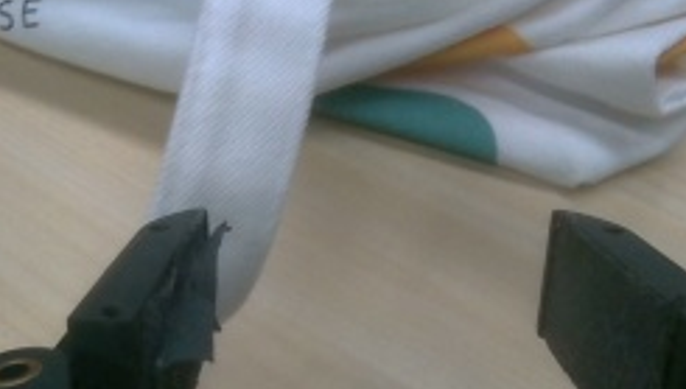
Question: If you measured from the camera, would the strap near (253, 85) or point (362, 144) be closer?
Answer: The strap near (253, 85) is closer to the camera.

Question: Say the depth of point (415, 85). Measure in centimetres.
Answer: Around 18.9 centimetres.

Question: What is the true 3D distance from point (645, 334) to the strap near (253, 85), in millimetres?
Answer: About 66 millimetres apart.

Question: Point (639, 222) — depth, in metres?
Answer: It's about 0.172 metres away.

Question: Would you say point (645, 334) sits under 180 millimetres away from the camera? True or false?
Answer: true

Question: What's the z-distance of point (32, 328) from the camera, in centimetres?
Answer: About 16.1 centimetres.

